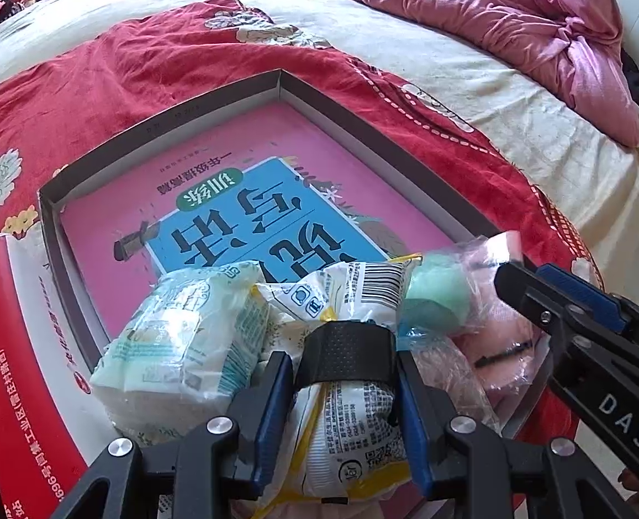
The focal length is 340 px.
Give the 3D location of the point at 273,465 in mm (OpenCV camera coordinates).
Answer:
(-13, 52, 75)

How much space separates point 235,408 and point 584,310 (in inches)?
5.00

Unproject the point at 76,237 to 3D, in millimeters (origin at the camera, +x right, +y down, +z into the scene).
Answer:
(-167, -17, 188)

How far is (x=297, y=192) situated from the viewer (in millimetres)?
228

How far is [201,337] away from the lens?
0.350 feet

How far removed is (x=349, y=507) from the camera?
0.11 metres

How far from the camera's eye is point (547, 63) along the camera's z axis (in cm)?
40.5

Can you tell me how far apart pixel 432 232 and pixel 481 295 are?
0.07 meters

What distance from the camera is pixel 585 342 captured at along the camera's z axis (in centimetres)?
7.9

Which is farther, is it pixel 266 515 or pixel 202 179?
pixel 202 179

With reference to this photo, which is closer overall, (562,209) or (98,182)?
(98,182)

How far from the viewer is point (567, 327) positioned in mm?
91

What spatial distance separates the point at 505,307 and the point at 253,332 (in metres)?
0.13

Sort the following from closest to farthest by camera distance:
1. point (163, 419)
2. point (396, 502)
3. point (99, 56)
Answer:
point (163, 419)
point (396, 502)
point (99, 56)

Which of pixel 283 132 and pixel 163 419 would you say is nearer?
pixel 163 419

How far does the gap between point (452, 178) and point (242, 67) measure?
0.23 metres

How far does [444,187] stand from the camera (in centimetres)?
21.0

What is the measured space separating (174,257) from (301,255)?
0.08 m

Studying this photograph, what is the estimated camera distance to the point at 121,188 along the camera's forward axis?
0.697 ft

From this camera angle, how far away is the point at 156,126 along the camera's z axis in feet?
0.74

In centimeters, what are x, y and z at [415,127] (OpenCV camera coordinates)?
(8.5, -12.1, 28.2)

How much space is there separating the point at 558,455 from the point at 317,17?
59.5 cm

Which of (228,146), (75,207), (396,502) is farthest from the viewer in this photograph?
(228,146)
